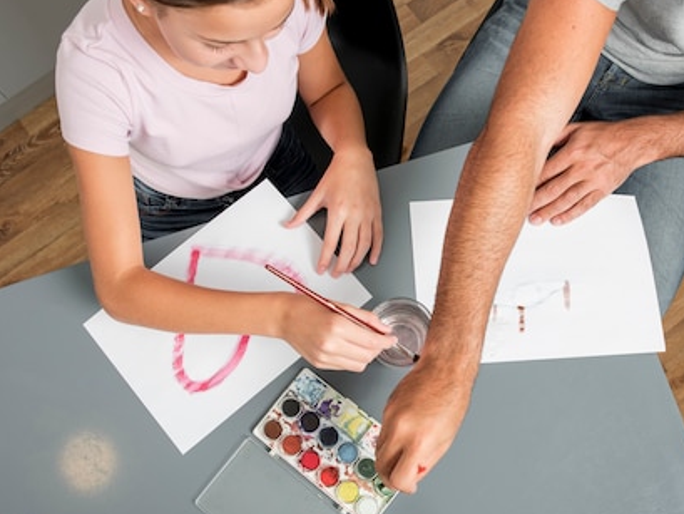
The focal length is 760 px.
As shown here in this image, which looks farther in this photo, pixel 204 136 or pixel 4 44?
pixel 4 44

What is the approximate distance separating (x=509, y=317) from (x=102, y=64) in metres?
0.57

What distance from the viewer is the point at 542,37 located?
102 centimetres

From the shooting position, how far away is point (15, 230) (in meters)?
1.89

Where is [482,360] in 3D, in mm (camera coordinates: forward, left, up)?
(891, -166, -122)

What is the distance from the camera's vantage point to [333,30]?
1.35 meters

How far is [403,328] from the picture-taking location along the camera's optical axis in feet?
3.04

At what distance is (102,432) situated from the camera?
89 centimetres

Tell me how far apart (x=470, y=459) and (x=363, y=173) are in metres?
0.38

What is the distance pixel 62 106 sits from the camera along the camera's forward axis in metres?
0.94

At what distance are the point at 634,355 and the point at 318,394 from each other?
0.38m

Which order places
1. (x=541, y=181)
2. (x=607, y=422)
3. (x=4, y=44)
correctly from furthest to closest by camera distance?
(x=4, y=44) → (x=541, y=181) → (x=607, y=422)

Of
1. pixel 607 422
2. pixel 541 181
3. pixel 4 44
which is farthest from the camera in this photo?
pixel 4 44

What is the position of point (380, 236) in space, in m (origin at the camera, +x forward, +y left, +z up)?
(0.94, -0.05, 0.02)

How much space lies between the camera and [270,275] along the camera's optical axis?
3.10 feet

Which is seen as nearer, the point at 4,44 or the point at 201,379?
the point at 201,379

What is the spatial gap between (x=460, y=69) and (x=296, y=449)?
0.76 m

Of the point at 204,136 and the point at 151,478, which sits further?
the point at 204,136

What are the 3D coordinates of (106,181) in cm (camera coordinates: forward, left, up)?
(94, 28, 9)

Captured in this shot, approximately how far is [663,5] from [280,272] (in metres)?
0.70

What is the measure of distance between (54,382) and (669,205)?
0.93m

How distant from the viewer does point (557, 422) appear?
2.85 ft

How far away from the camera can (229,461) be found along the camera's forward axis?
2.86ft
